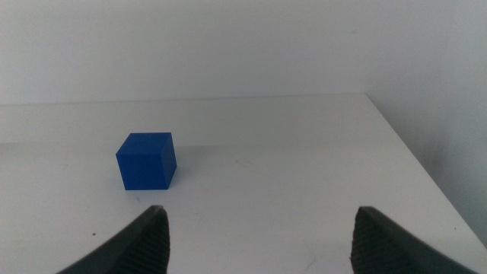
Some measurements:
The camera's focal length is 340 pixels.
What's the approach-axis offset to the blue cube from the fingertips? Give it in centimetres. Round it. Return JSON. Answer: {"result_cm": 25}
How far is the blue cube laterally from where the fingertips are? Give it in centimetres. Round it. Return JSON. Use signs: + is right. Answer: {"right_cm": -12}
